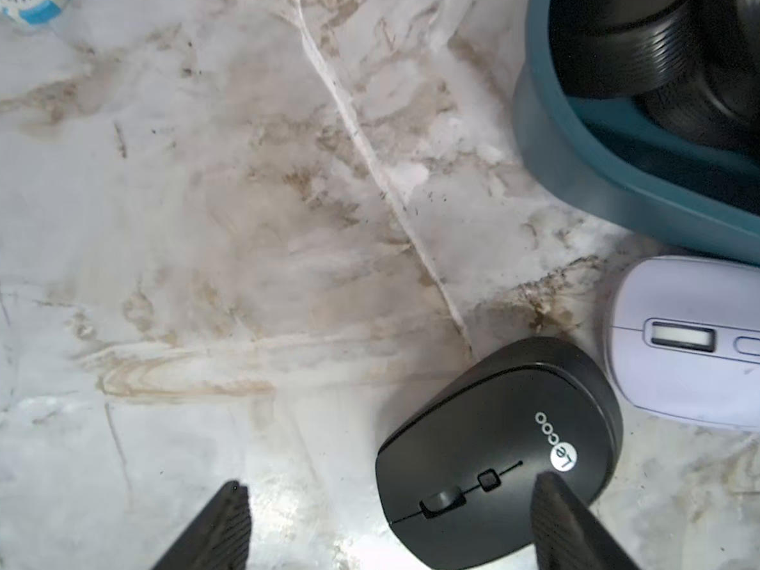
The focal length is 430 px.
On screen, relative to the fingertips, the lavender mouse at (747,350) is higher.
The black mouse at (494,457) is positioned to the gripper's right.
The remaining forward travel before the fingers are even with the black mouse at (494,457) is 4.3 cm.
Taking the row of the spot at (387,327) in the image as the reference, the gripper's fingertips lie below it.
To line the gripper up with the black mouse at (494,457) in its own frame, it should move 3.9 cm to the right and 4.0 cm down.
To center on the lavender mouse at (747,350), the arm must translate right.
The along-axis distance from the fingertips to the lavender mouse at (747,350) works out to 5.5 cm.
